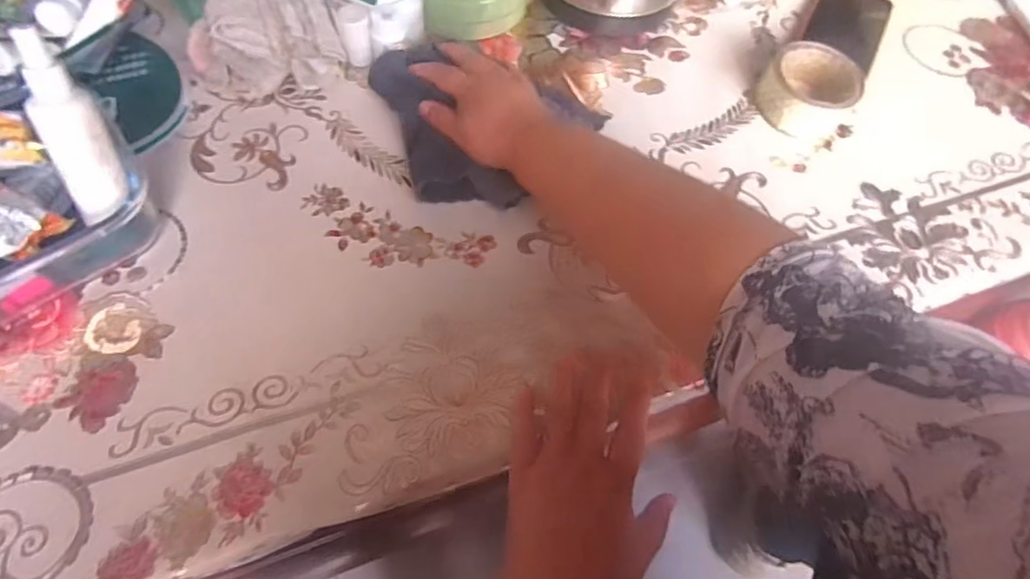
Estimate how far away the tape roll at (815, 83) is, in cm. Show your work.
Opposite edges: (839, 50), (776, 129)
Real span ≈ 9.9 cm
Span in pixels = √((839 - 776)² + (129 - 50)²) = 101 px
Focal length ≈ 540 px
Distance from the camera = focal length × real span / span in pixels = 540 × 9.9 / 101 = 52.9 cm
